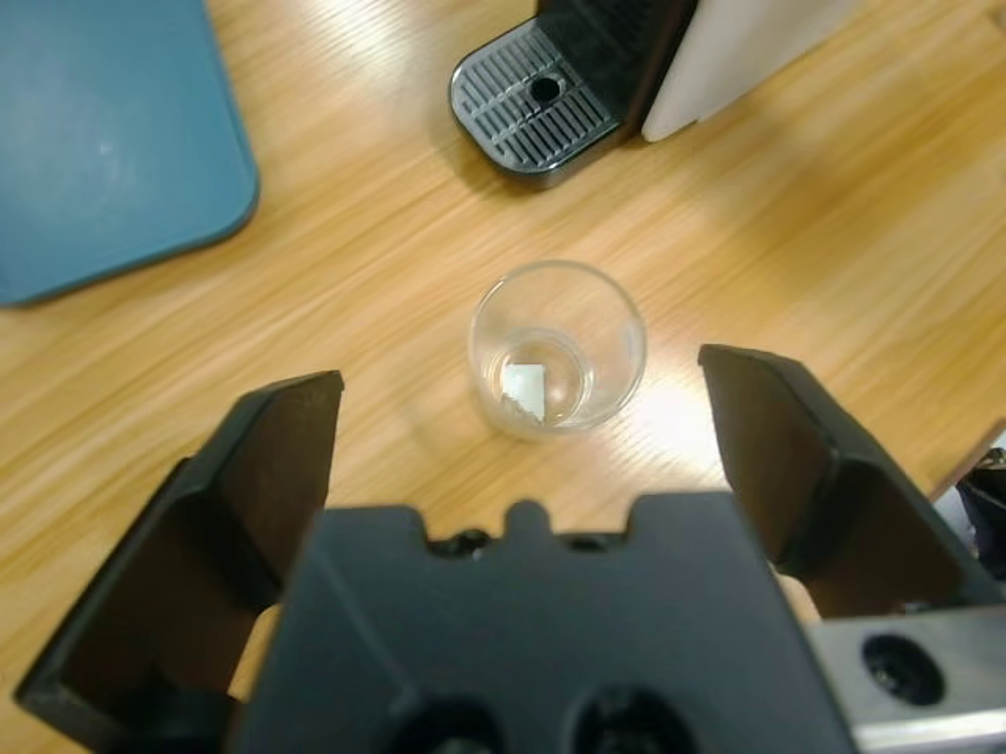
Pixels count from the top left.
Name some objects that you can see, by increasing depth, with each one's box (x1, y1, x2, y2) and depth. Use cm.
1. blue tray: [0, 0, 259, 303], 26.3 cm
2. clear glass cup: [468, 261, 646, 438], 26.9 cm

